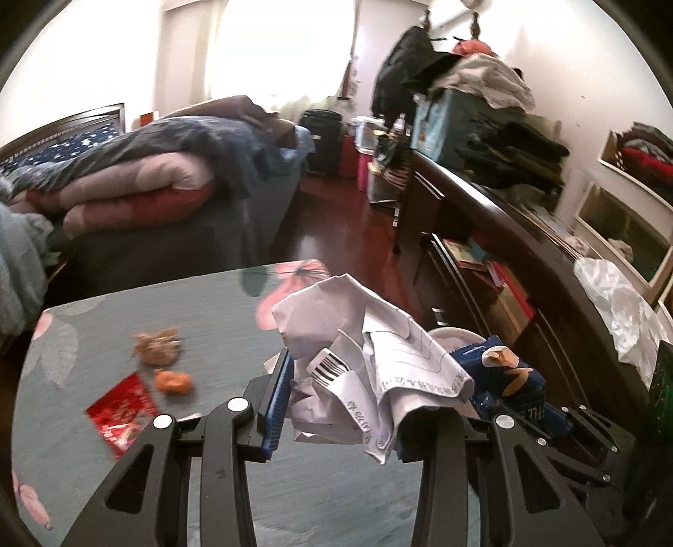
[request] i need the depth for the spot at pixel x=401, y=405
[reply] 6.9 centimetres
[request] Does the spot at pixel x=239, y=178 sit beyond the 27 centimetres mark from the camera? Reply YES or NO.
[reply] YES
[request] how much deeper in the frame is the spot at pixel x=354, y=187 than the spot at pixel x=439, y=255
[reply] 161.8 centimetres
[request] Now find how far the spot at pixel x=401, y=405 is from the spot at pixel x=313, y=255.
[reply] 141.1 centimetres
